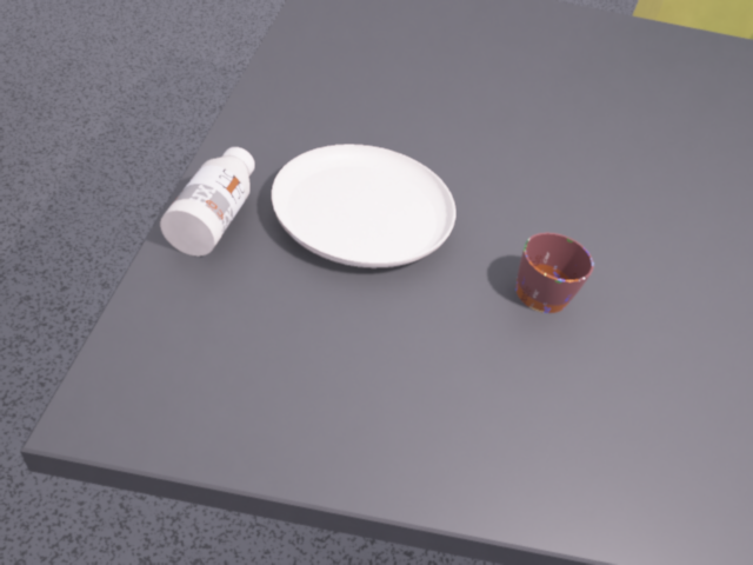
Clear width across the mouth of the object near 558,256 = 0.057 meters
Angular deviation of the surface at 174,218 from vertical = 0°
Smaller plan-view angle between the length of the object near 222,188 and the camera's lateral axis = 76°
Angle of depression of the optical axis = 45°
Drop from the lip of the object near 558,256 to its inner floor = 0.042 meters
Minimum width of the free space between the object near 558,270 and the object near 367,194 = 0.069 meters
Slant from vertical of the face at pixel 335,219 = 90°
